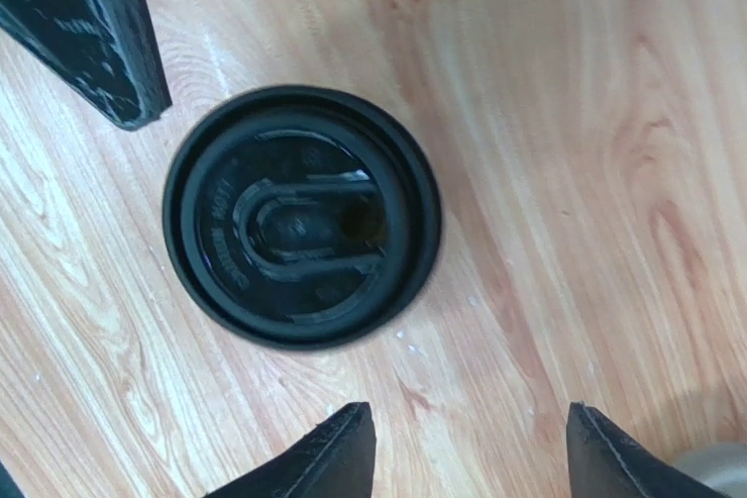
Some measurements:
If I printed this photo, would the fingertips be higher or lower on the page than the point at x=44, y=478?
higher
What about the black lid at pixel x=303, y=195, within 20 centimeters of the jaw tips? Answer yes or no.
yes
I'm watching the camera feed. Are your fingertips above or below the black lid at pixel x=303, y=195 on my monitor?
below
